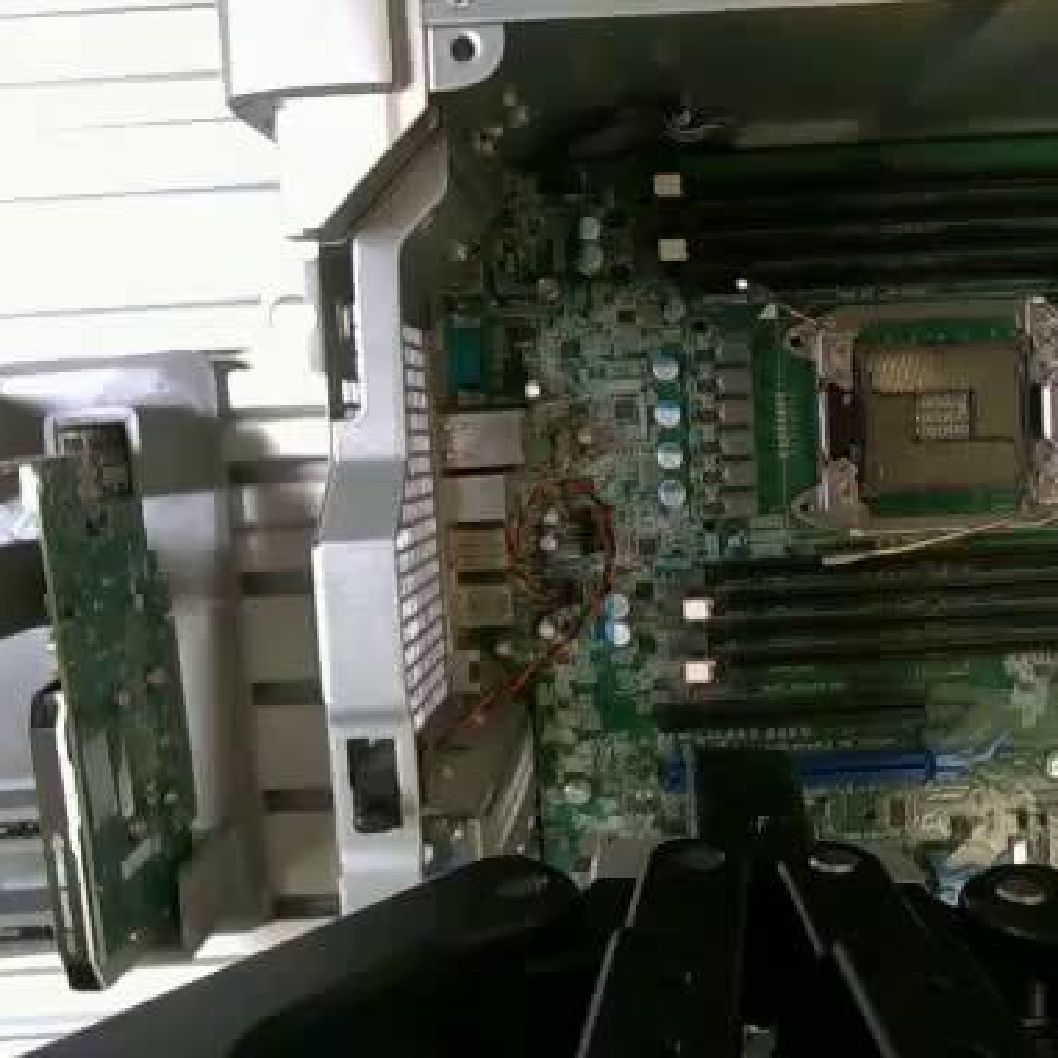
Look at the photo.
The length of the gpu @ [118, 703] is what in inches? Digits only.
6.3

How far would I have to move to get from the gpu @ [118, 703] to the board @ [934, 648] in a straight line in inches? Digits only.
10.2

